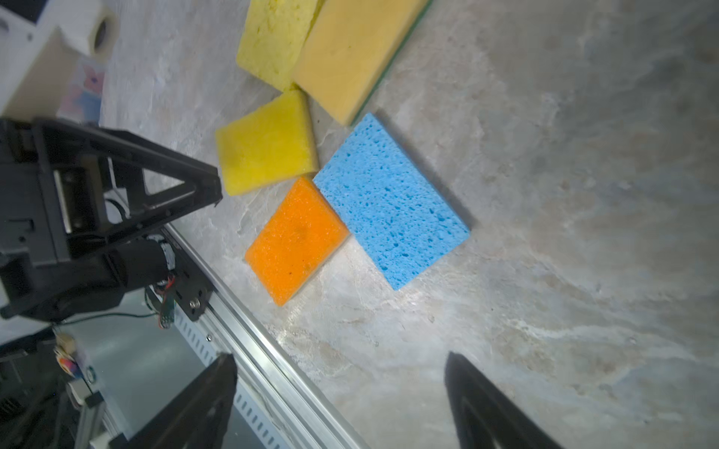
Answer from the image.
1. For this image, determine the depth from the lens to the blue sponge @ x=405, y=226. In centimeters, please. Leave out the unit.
20.2
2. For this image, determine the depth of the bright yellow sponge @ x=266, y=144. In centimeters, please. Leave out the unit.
24.7
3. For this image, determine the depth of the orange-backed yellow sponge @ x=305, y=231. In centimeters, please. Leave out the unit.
23.9
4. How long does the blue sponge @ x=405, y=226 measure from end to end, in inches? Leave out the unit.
4.7
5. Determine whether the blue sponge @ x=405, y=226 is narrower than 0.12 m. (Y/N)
Y
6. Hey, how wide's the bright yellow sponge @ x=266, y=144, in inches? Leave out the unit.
2.7
